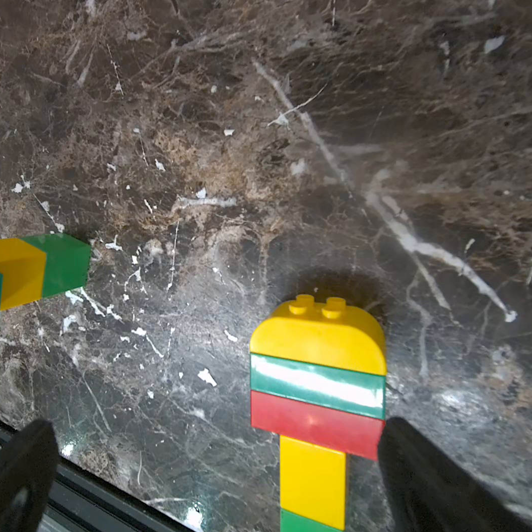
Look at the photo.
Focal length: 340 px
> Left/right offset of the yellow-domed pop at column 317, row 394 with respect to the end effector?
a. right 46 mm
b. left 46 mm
a. right 46 mm
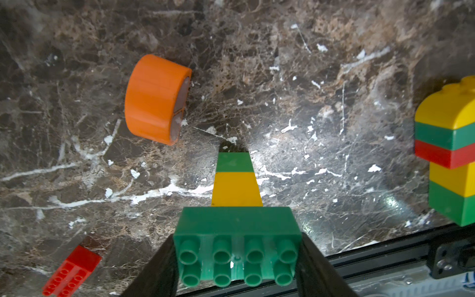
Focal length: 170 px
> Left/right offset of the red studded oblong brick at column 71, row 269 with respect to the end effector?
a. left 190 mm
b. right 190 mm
a. left 190 mm
